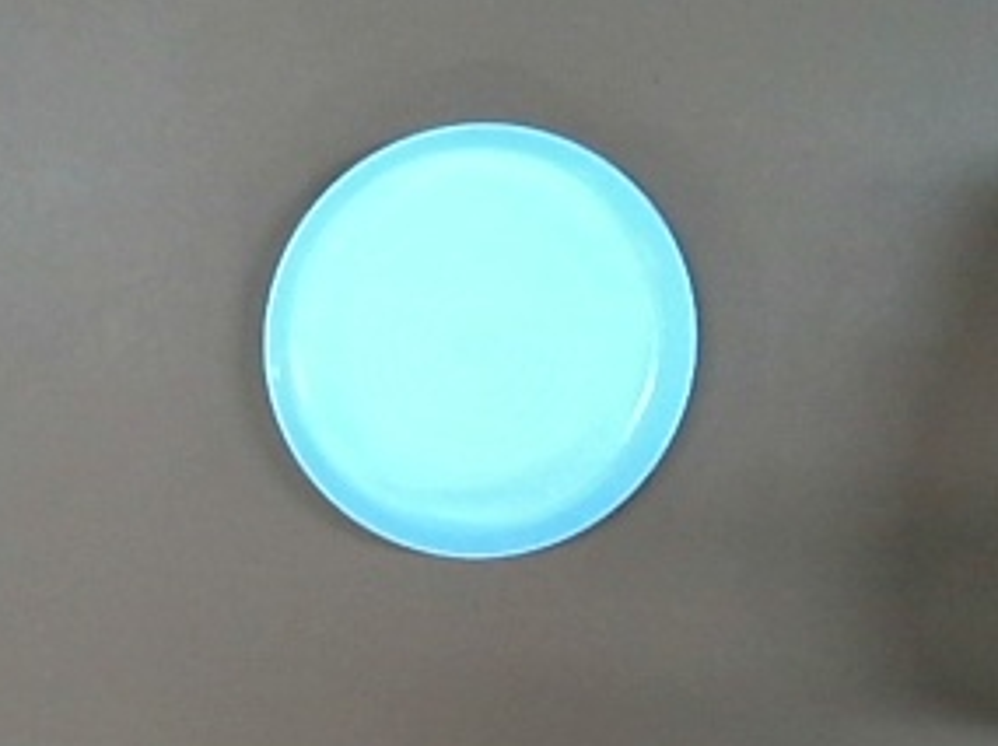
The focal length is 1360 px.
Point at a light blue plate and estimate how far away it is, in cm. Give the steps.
Pixel: (481, 306)
Edges: (326, 494), (633, 187)
Apparent size = sqrt((633 - 326)**2 + (494 - 187)**2) = 434 px
Real size ~ 18.6 cm
Distance from the camera = focal length * real size / apparent size = 1360 * 18.6 / 434 = 58.3 cm
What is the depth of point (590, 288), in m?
0.591
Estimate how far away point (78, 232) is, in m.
0.601
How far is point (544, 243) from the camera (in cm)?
58.9
